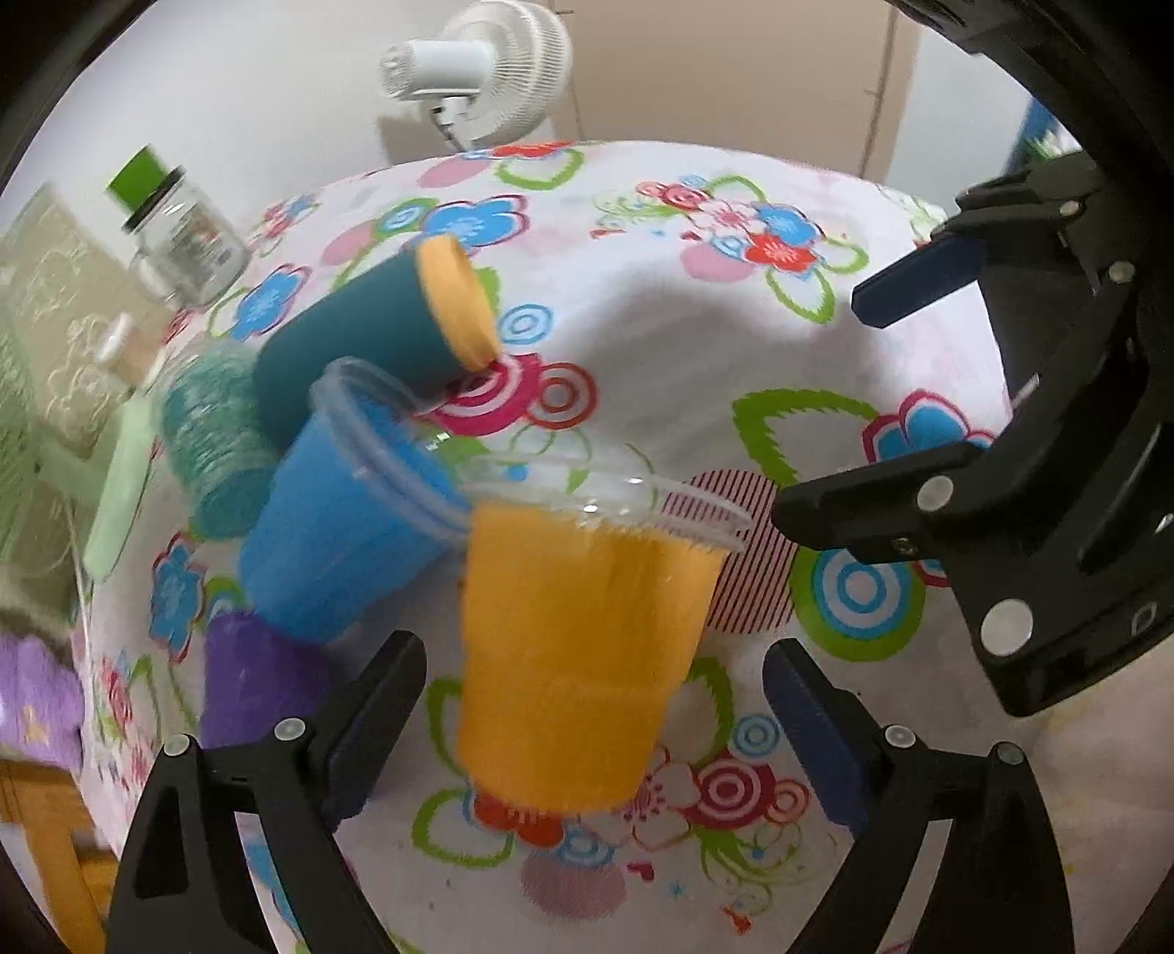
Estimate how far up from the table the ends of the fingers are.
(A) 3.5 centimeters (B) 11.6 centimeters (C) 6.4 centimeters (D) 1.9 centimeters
(D) 1.9 centimeters
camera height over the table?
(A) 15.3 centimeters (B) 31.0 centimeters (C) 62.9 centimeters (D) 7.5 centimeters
(A) 15.3 centimeters
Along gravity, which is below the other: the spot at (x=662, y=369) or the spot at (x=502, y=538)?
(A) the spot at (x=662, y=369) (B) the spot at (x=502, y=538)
(A) the spot at (x=662, y=369)
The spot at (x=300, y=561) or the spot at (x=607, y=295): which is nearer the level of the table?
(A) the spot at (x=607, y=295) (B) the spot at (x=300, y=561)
(A) the spot at (x=607, y=295)
